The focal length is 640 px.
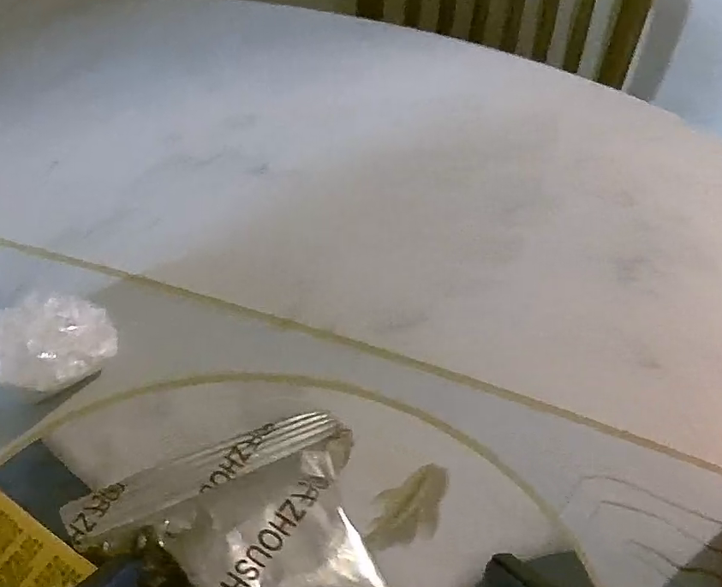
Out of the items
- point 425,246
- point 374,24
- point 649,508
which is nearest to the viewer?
point 649,508

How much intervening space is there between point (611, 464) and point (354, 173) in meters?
0.187

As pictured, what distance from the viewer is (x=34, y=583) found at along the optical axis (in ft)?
0.464

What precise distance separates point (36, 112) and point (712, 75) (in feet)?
3.488

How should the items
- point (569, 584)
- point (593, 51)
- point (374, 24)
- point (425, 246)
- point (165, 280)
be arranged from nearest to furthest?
1. point (569, 584)
2. point (165, 280)
3. point (425, 246)
4. point (374, 24)
5. point (593, 51)

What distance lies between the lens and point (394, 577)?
18.5 cm

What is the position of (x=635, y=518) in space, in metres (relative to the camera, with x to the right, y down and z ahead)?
(0.100, 0.076, 0.204)

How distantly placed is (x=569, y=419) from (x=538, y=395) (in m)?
0.015

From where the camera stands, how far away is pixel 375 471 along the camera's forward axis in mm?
210

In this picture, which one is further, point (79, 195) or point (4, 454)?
point (79, 195)

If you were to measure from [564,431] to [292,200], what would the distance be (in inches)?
6.42

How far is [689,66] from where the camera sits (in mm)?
981

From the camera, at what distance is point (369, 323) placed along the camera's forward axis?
0.255 meters

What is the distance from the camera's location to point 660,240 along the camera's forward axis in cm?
31.3

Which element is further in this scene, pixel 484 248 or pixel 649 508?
pixel 484 248

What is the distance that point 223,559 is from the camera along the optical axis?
5.59 inches

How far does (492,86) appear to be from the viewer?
40.3 cm

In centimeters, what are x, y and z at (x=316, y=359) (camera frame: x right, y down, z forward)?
(-1.7, 2.5, 24.0)

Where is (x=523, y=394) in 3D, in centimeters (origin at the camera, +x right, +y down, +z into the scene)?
(6.2, 3.7, 23.7)

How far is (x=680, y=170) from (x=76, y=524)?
1.234 ft

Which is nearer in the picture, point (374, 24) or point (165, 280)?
point (165, 280)

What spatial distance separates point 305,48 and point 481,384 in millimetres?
286

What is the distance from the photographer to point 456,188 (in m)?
0.322
